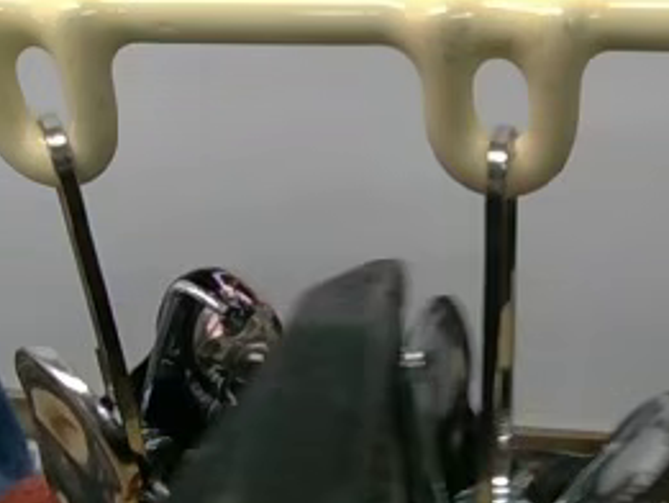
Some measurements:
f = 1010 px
more remote of the surface at (334, 393) and the surface at (467, 11): the surface at (467, 11)
depth of the surface at (290, 391): 78 millimetres
the surface at (65, 19) behind the surface at (290, 434) (depth): 61 millimetres
distance from camera to the surface at (290, 488): 69 millimetres
